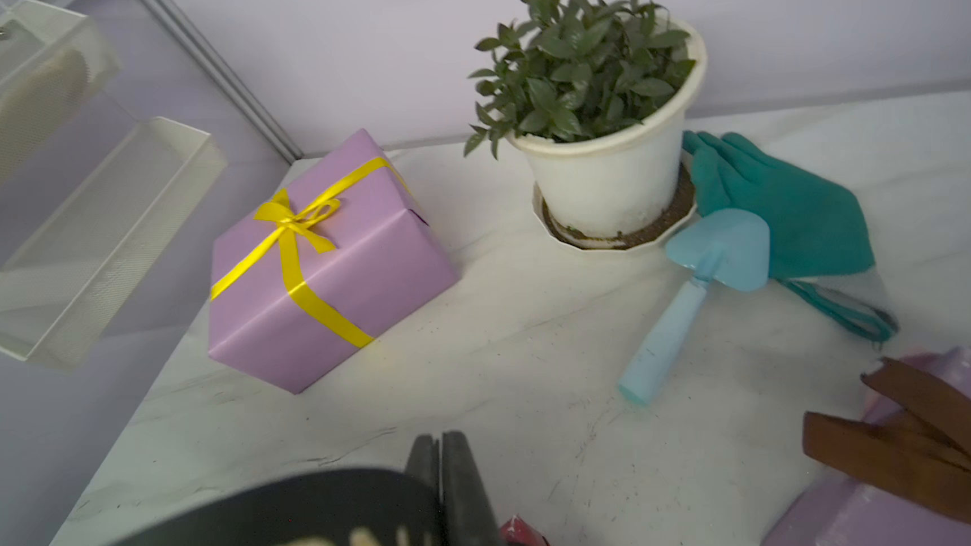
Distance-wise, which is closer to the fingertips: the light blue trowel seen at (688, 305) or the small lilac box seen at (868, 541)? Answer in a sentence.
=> It's the small lilac box that's closer.
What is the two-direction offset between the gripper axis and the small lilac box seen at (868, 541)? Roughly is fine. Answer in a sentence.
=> It's 20 centimeters right and 10 centimeters down.
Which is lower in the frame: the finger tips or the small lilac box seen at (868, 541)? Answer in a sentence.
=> In the frame, the small lilac box seen at (868, 541) appears lower than the finger tips.
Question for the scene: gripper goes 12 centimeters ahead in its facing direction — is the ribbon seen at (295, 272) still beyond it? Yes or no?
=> Yes
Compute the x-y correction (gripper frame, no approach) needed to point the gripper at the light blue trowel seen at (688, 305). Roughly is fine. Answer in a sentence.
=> Move 20 centimeters right and 9 centimeters down.
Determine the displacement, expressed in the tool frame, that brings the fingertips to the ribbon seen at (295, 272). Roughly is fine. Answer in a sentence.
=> Move the gripper 14 centimeters left, 11 centimeters down and 25 centimeters forward.
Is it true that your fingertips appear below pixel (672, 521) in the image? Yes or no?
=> No.
